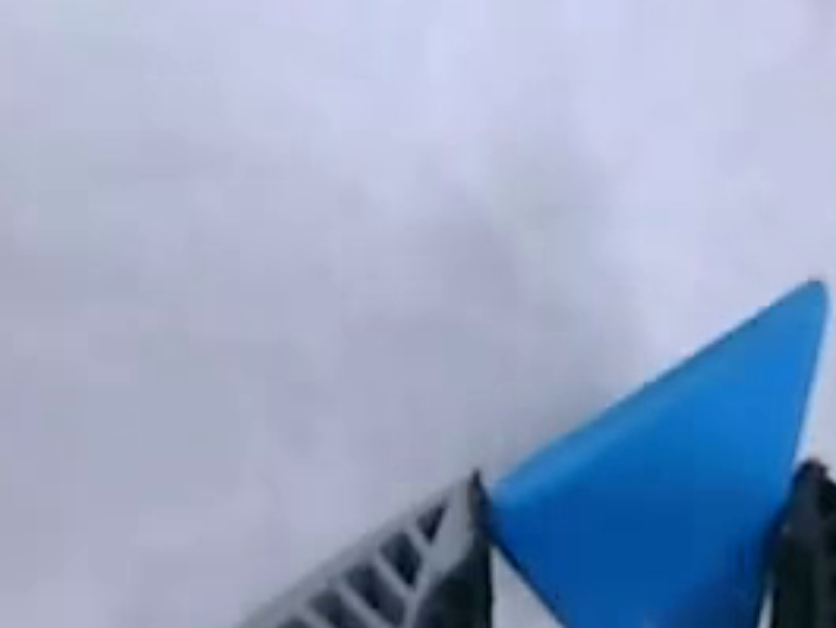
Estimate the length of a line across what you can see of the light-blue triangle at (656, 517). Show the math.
True size: about 2.3 cm
Edges: (497, 481), (771, 543)
Apparent size = sqrt((771 - 497)^2 + (543 - 481)^2) = 281 px
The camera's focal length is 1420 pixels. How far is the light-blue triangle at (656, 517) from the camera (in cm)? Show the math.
Depth = focal length * true size / apparent size = 1420 * 2.3 / 281 = 11.6 cm
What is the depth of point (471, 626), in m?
0.11
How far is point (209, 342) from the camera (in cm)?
13.8
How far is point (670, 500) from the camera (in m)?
0.11
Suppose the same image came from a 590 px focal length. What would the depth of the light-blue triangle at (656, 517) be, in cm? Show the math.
Depth = focal length * true size / apparent size = 590 * 2.3 / 281 = 4.8 cm
